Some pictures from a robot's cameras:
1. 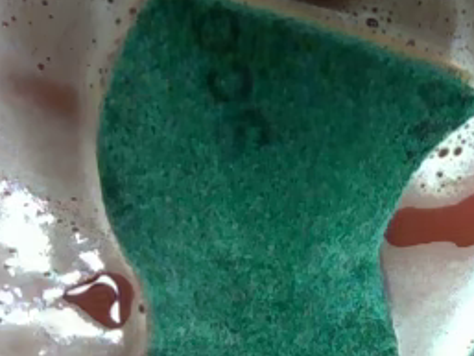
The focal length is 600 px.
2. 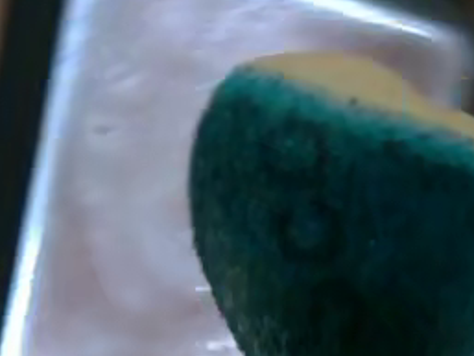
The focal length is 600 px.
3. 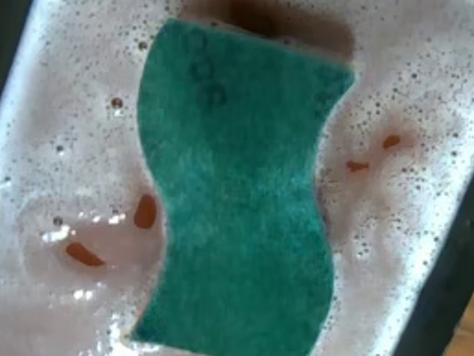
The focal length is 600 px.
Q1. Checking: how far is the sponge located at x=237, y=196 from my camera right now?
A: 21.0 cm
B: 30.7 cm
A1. A

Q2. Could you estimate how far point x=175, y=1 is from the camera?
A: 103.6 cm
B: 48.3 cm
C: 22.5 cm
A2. C

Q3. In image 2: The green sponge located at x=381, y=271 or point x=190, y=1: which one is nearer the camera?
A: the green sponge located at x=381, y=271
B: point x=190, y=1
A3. A

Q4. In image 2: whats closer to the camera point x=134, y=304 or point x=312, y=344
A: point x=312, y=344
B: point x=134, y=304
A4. A

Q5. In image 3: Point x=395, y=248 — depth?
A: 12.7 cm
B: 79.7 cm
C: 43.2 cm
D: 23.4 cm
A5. D

